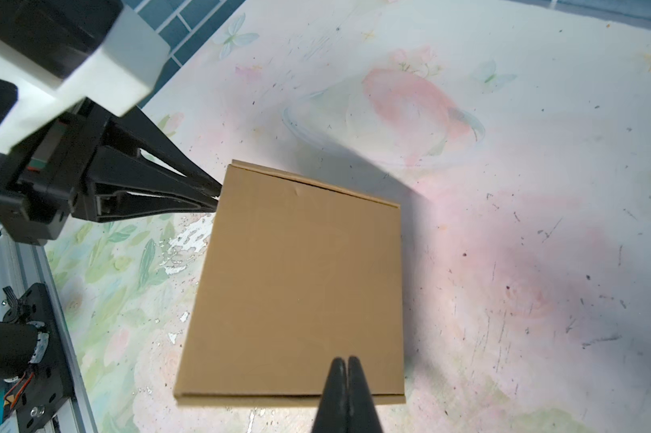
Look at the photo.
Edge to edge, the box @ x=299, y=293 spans 155 mm.
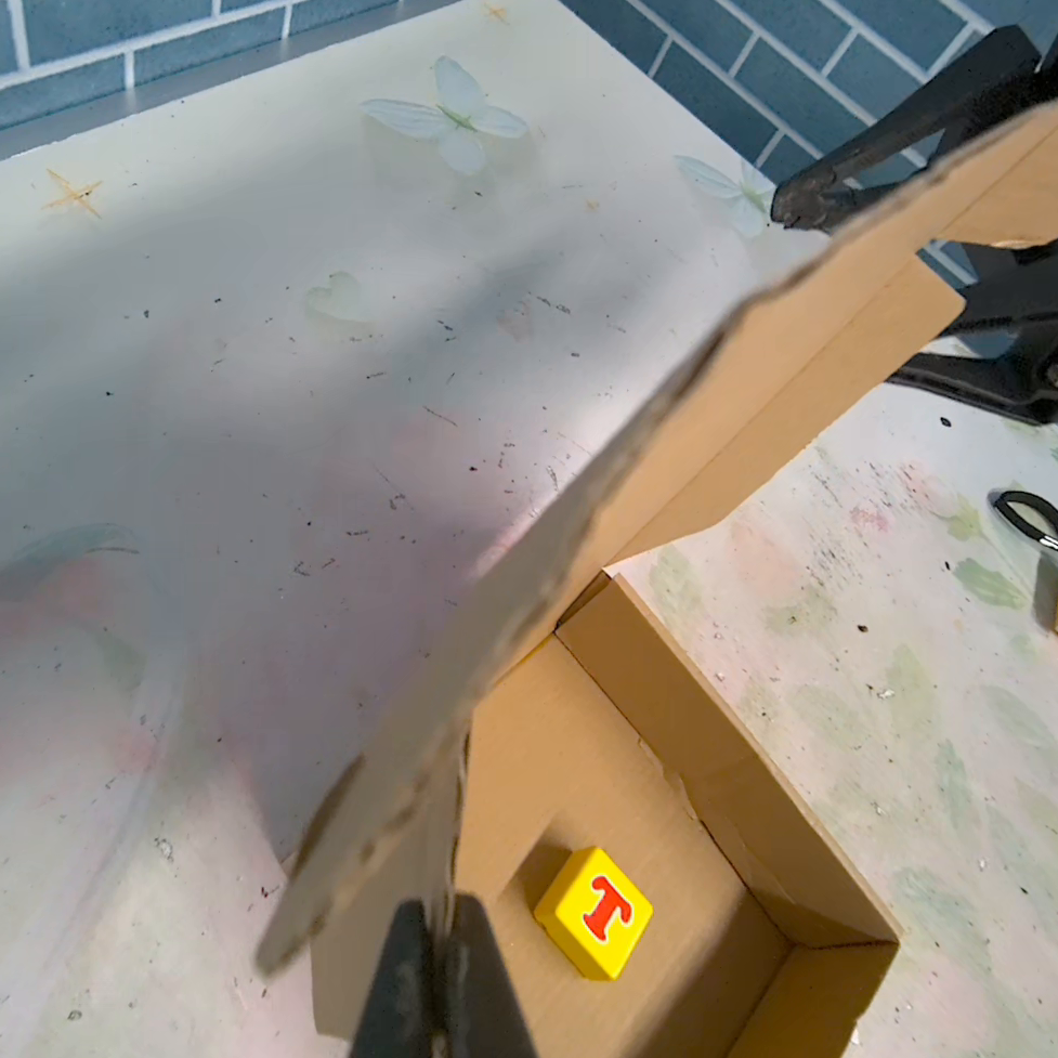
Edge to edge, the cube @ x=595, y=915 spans 34 mm.
